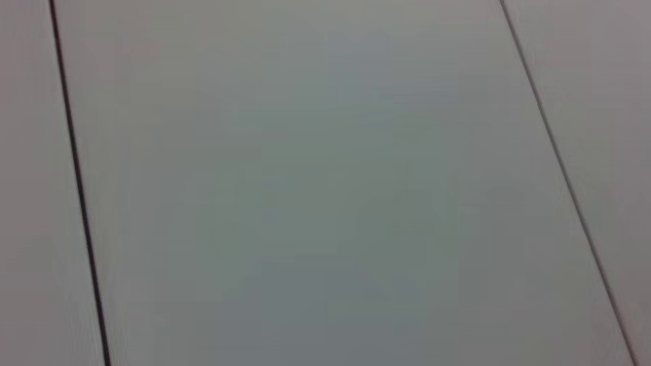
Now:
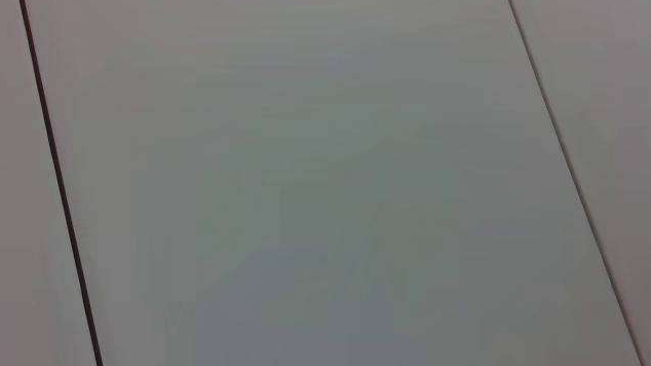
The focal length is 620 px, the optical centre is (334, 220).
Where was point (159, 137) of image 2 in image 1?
[186, 201]
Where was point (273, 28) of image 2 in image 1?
[298, 97]
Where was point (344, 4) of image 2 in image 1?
[366, 75]
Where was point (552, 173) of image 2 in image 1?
[570, 240]
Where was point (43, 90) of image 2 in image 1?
[78, 156]
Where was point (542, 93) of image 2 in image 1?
[559, 161]
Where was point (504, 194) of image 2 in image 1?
[522, 261]
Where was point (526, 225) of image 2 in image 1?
[543, 293]
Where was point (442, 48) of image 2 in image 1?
[460, 117]
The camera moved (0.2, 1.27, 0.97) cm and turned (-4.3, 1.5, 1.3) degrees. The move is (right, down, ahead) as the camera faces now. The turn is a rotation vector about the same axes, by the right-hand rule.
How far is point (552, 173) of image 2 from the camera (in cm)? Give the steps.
In image 1: (570, 240)
Lens distortion: small
With the camera's turn undone = (570, 240) rotated by (4.3, -1.5, -1.3) degrees = (552, 188)
Disparity in y = 188 − 173 = 15 px
Pixels from centre = 188 − 220 = -32 px
Depth = (focal length × move down − pixels from centre × move ahead) / disparity = (620 × 1.27 − (-32) × 0.97) / 15 = (787.4 − (-31.04)) / 15 = 818.44 / 15 = 54.6 cm
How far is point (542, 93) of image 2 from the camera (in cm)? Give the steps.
In image 1: (559, 161)
Lens distortion: small
With the camera's turn undone = (559, 161) rotated by (4.3, -1.5, -1.3) degrees = (541, 109)
Disparity in y = 109 − 93 = 16 px
Pixels from centre = 109 − 220 = -111 px
Depth = (focal length × move down − pixels from centre × move ahead) / disparity = (620 × 1.27 − (-111) × 0.97) / 16 = (787.4 − (-107.67)) / 16 = 895.07 / 16 = 55.9 cm
